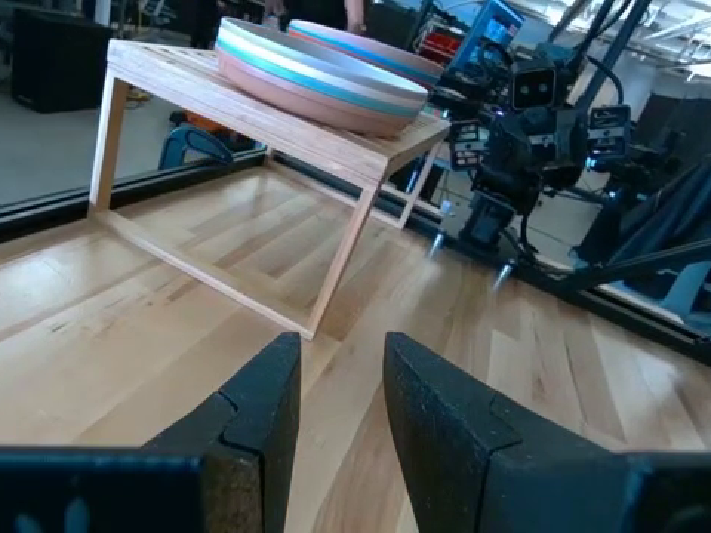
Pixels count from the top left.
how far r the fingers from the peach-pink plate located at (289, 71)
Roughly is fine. Around 28cm.
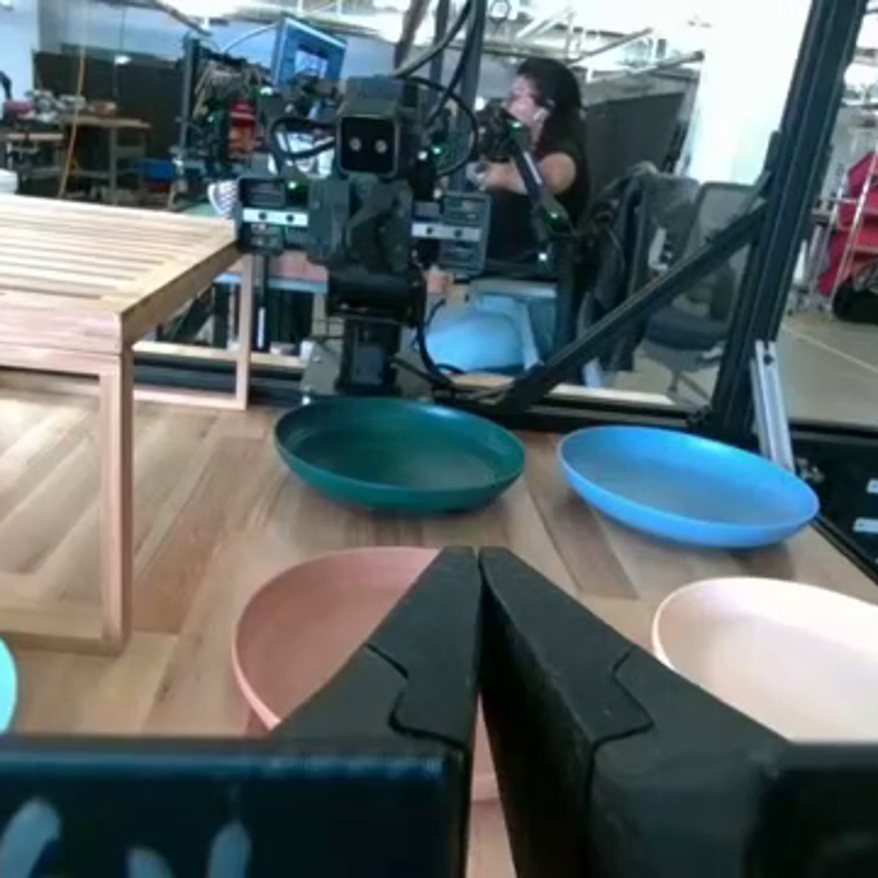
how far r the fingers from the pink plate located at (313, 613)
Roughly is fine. Around 34cm.
